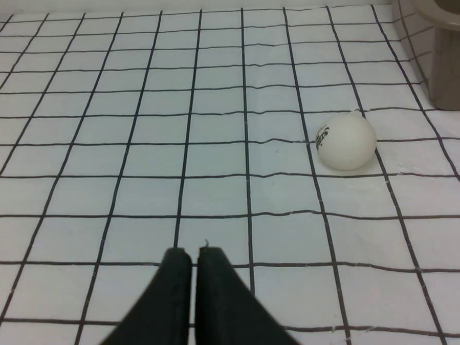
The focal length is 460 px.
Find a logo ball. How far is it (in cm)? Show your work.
Pixel: (345, 141)
Opposite edges: (317, 151), (375, 132)
Apparent size = √((375 - 317)² + (151 - 132)²) = 61 px
Real size ≈ 4.0 cm
Distance from the camera = focal length · real size / apparent size = 460 · 4.0 / 61 = 30.2 cm
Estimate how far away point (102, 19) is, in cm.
53.1
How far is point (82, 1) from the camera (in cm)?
53.8
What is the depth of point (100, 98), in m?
0.42
